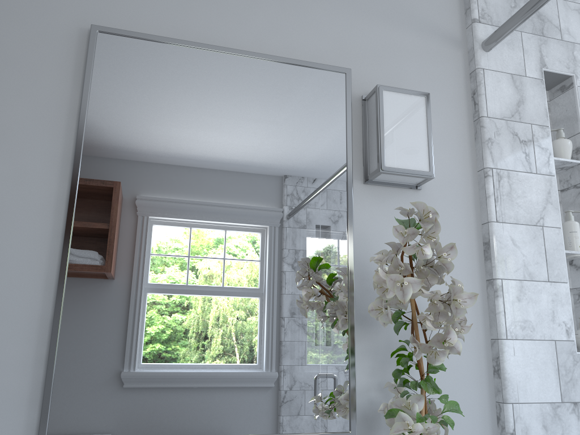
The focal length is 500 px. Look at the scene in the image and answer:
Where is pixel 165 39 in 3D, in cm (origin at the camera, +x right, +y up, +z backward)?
(-32, 46, -129)

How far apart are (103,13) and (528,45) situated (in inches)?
197

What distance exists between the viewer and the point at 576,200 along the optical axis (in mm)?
4440

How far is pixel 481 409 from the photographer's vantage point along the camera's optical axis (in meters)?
1.32

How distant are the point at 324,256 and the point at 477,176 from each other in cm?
56

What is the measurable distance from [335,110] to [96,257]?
73cm

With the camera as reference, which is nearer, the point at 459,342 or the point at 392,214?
the point at 459,342

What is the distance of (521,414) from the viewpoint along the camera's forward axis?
3764 millimetres

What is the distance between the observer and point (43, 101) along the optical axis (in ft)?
3.93

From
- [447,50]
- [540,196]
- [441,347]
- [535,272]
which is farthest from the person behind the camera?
[540,196]

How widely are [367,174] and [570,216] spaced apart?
374cm

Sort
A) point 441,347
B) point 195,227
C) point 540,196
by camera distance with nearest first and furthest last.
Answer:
1. point 441,347
2. point 195,227
3. point 540,196

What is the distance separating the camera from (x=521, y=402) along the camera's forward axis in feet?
12.5

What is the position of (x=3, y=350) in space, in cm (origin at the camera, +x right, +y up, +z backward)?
(-60, -28, -106)

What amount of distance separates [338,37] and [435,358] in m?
0.94

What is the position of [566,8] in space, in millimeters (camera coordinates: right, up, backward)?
(2762, 2088, -5025)

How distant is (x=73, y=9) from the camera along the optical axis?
127 cm

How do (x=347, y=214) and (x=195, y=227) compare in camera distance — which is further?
(x=347, y=214)

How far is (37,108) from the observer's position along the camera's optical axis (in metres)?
1.19

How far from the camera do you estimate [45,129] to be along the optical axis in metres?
1.18

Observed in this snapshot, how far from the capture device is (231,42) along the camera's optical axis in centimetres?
137

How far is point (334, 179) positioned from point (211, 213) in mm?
341
